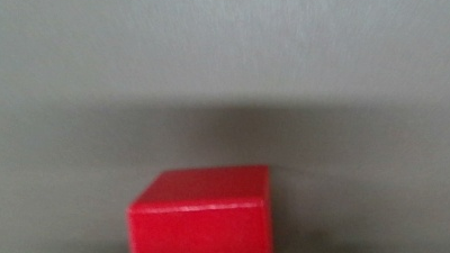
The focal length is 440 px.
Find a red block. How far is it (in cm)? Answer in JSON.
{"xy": [198, 226], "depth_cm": 14.4}
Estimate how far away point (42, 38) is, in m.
0.192
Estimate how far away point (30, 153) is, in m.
0.200
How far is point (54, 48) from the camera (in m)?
0.193
